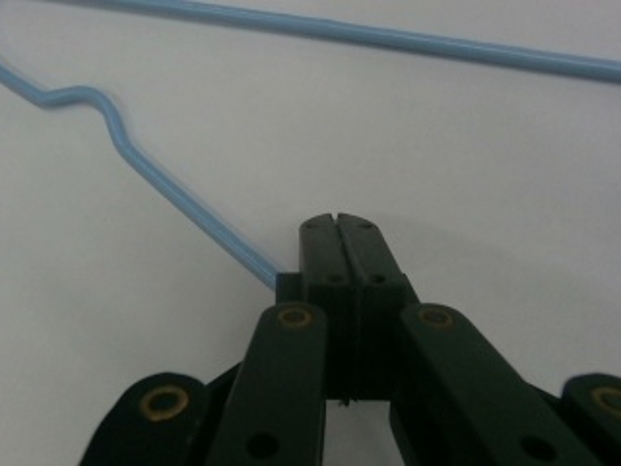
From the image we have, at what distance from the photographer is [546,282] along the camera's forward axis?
0.344 feet

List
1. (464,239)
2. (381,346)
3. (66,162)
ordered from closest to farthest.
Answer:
(381,346), (464,239), (66,162)

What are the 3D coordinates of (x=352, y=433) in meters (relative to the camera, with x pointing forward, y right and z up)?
(0.105, 0.010, -0.050)

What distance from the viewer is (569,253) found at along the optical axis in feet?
0.345

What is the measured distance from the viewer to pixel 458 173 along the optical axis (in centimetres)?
11.3

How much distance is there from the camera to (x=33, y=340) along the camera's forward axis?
122 mm

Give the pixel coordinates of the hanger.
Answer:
(181,200)

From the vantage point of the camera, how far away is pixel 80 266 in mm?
124

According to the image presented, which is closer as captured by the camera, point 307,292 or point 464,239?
point 307,292

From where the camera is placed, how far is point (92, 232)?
0.413 feet

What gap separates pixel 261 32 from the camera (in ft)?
0.425

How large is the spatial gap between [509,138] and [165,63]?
105mm

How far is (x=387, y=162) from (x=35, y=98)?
0.387 ft

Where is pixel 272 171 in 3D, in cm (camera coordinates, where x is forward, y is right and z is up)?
(12.0, -1.1, 1.7)

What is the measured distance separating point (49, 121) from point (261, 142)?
0.241ft

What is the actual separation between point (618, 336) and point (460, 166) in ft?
0.178

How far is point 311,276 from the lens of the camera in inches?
3.01
